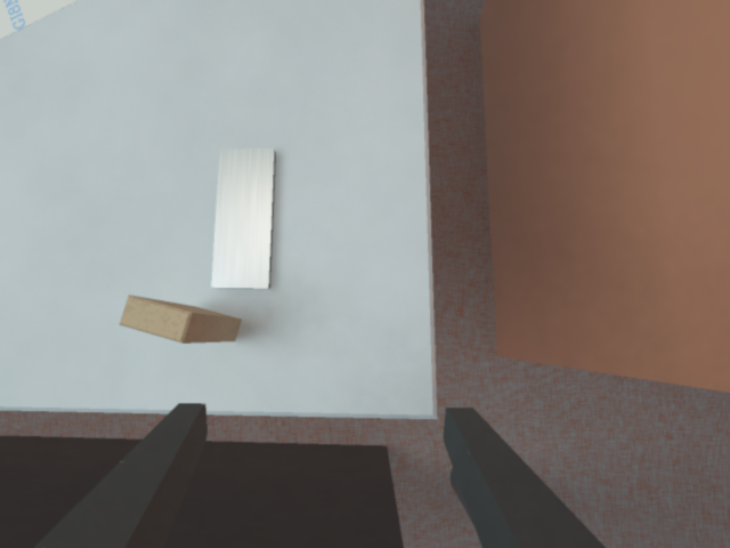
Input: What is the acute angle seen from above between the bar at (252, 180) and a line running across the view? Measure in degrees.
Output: 89 deg
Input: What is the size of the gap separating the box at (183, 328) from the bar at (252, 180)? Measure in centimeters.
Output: 1cm
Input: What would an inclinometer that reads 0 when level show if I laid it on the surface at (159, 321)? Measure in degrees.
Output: 0 deg
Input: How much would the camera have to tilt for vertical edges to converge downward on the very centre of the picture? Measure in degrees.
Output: 8 deg
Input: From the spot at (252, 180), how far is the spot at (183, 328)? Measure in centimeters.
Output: 9cm
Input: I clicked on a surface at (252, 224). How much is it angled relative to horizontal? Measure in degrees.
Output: 0 deg
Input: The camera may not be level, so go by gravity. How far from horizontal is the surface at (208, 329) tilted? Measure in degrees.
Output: 90 deg
